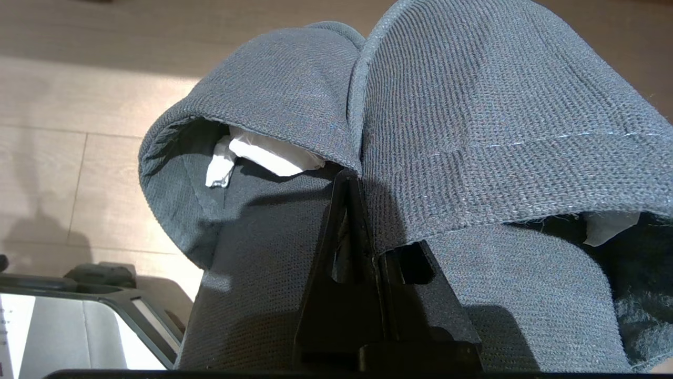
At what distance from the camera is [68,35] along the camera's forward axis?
1.998 ft

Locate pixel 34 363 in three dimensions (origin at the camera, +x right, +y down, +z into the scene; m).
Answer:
(-0.289, 0.165, 0.321)

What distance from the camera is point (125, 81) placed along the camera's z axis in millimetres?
606

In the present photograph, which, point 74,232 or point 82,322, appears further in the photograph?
point 74,232

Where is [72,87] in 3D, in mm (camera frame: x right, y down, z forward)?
(-473, -184, 599)

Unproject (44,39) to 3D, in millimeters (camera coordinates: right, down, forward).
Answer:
(-528, -272, 605)

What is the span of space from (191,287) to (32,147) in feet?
1.218

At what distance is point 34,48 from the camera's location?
1.977 ft

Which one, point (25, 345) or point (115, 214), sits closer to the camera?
point (25, 345)

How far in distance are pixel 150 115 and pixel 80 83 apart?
0.457ft

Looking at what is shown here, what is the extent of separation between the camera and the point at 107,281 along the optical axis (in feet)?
1.556

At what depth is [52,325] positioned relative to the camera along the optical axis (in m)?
0.324

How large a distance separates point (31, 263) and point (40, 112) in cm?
26.1

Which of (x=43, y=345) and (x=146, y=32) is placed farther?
(x=146, y=32)

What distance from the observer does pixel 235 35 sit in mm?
630

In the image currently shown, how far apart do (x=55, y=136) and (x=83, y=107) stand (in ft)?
0.225

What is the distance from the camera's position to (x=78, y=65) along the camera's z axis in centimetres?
60.4

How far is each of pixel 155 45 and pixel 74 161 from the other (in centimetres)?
25.2

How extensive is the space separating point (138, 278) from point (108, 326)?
0.865ft

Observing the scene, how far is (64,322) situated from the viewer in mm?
325

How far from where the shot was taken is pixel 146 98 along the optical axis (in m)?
0.606
